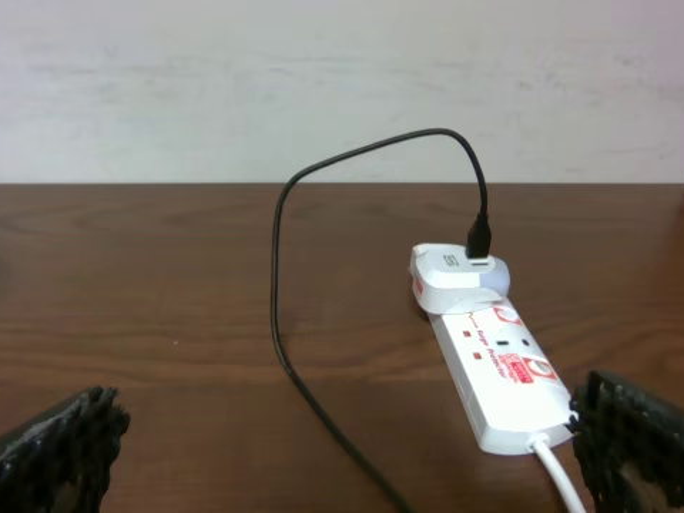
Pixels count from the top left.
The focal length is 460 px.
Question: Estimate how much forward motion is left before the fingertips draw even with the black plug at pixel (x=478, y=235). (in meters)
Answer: 0.249 meters

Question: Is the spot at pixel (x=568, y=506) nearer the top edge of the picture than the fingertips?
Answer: No

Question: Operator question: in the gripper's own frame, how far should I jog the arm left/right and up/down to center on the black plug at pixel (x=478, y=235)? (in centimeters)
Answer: Right: 10.6 centimeters, down: 6.0 centimeters

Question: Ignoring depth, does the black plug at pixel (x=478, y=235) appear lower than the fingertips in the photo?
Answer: No

